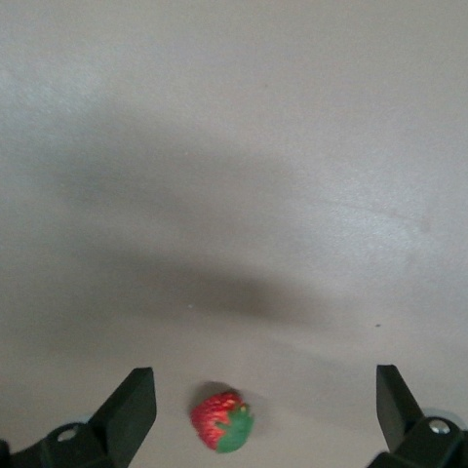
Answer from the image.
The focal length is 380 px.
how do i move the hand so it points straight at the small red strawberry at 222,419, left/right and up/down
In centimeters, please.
2.7 centimeters left / 4.7 centimeters down.
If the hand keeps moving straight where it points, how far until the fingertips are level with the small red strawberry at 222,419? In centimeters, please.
3.9 centimeters.
